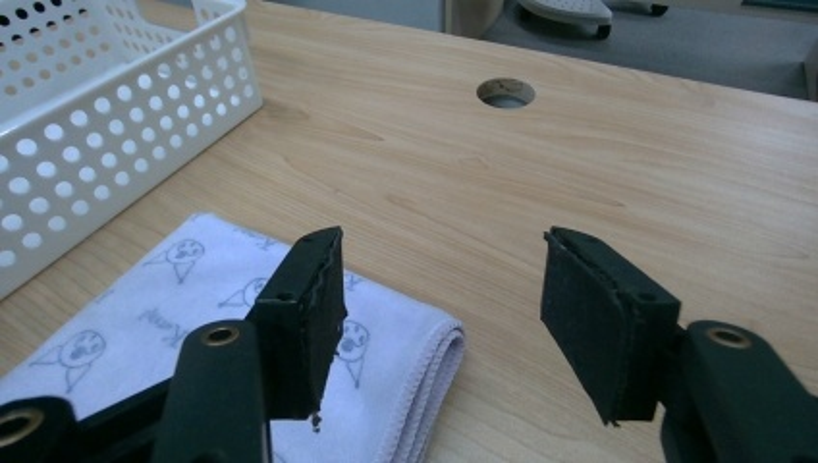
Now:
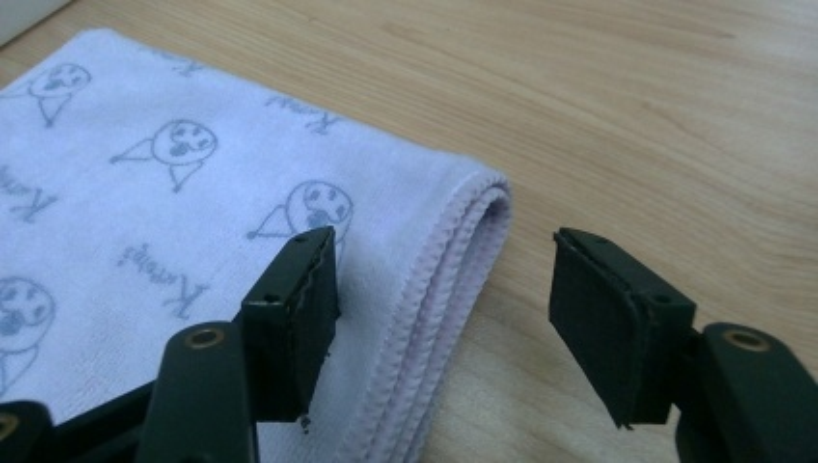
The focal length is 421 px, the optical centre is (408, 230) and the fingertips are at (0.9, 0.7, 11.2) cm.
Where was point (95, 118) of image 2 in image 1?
[208, 277]
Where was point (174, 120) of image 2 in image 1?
[257, 278]
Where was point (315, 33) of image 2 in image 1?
[339, 202]
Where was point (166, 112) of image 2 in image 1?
[252, 273]
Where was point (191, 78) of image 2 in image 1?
[268, 251]
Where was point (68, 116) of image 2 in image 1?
[192, 276]
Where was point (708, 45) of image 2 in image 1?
[608, 212]
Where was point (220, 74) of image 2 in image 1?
[284, 246]
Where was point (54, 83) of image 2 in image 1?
[182, 253]
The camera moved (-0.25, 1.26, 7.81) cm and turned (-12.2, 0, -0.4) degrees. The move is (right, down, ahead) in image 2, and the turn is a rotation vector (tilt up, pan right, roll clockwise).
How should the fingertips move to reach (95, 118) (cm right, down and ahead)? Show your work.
In image 1: (208, 277)
Lens distortion: small
With the camera's turn undone = (208, 277) rotated by (12.2, 0, 0.4) degrees = (208, 186)
Parallax in x = 208 − 95 = 113 px
Pixels from centre = 208 − 408 = -200 px
Depth = (focal length × move right − pixels from centre × move ahead) ÷ parallax = (421 × (-0.25) − (-200) × 7.81) ÷ 113 = (-105.25 − (-1562)) ÷ 113 = 1456.75 ÷ 113 = 12.9 cm
Right of the camera = (x − centre x) × depth ÷ focal length = (95 − 408) × 12.9 ÷ 421 = -9.6 cm
Down from the camera = (y − centre y) × depth ÷ focal length = (118 − 230) × 12.9 ÷ 421 = -3.4 cm
From the fingertips = (right, down, depth) − fingertips = (-9.6, -3.4, 12.9) − (0.9, 0.7, 11.2) = (-10.5, -4.1, 1.7) cm
Between the fingers? no
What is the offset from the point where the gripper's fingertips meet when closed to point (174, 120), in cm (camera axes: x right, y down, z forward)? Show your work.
In image 1: (257, 278)
Lens distortion: small
With the camera's turn undone = (257, 278) rotated by (12.2, 0, 0.4) degrees = (257, 187)
Parallax in x = 257 − 174 = 83 px
Pixels from centre = 257 − 408 = -151 px
Depth = (focal length × move right − pixels from centre × move ahead) ÷ parallax = (421 × (-0.25) − (-151) × 7.81) ÷ 83 = (-105.25 − (-1179.31)) ÷ 83 = 1074.06 ÷ 83 = 12.9 cm
Right of the camera = (x − centre x) × depth ÷ focal length = (174 − 408) × 12.9 ÷ 421 = -7.2 cm
Down from the camera = (y − centre y) × depth ÷ focal length = (120 − 230) × 12.9 ÷ 421 = -3.4 cm
From the fingertips = (right, down, depth) − fingertips = (-7.2, -3.4, 12.9) − (0.9, 0.7, 11.2) = (-8.1, -4.1, 1.7) cm
Between the fingers? no
